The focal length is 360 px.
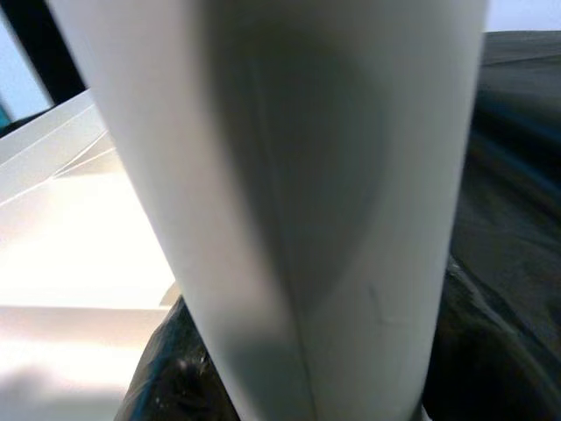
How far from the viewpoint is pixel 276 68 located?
37mm

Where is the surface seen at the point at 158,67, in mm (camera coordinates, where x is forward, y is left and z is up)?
(41, 14, 16)

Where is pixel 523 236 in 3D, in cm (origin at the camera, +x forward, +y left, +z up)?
(21.3, -14.7, -1.8)

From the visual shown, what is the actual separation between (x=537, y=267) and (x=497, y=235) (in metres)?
0.029

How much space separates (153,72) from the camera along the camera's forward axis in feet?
0.138

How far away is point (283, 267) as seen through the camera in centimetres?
4.5

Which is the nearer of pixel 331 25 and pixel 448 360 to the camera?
pixel 331 25

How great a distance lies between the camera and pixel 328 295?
0.047 m

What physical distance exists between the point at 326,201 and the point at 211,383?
40 mm

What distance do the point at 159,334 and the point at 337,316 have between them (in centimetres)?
3.1

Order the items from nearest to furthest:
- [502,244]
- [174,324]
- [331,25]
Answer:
[331,25] → [174,324] → [502,244]

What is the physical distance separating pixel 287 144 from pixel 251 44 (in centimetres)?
1.1

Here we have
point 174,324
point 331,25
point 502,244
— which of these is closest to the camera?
point 331,25

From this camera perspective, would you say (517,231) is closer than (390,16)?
No

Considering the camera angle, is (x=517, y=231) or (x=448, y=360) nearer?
(x=448, y=360)

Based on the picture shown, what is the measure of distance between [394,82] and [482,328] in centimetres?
4.1

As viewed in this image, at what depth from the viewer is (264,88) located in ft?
0.123

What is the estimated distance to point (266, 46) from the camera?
36 millimetres

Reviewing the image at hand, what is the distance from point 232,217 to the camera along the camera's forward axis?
1.72 inches

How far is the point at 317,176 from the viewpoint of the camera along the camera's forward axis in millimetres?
41

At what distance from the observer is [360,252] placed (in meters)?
0.047

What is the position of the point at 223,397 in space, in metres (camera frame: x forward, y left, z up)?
(0.062, 0.010, -0.034)
